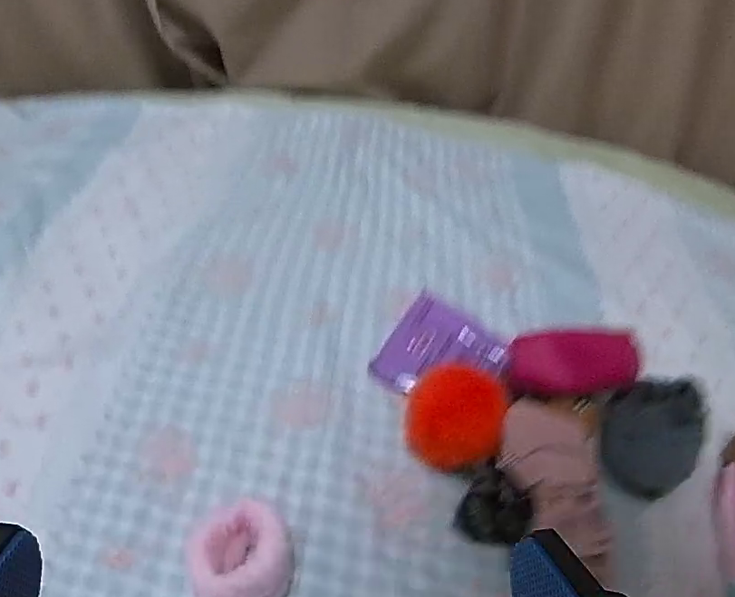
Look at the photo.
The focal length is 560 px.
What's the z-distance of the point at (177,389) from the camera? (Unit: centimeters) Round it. Roughly 47 centimeters from the viewpoint.
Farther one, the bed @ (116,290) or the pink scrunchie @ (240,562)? The bed.
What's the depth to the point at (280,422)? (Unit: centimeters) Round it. Maybe 45 centimeters.
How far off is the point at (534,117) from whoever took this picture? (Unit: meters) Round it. About 0.85 meters from the camera.
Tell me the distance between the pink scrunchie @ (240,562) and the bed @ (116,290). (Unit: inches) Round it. Straight line: 14 inches.
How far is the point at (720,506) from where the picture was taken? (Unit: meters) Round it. Around 0.39 meters.
